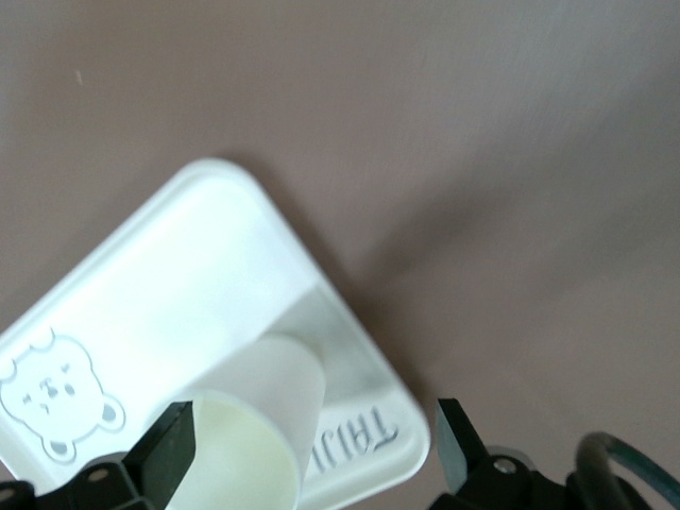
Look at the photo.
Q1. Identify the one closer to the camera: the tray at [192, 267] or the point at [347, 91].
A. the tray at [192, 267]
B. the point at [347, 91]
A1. B.

